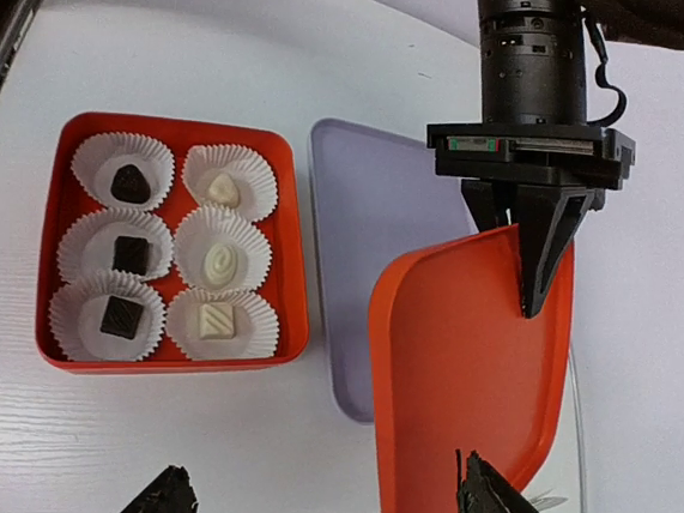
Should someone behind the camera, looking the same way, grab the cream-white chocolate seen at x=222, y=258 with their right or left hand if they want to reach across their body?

Right

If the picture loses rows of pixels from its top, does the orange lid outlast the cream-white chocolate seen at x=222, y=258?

Yes

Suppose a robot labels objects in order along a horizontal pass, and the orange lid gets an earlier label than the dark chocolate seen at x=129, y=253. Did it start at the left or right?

Right

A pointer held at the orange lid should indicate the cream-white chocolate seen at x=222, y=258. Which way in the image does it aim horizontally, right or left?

Left

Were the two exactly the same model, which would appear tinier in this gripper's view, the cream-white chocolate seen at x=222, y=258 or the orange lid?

The cream-white chocolate

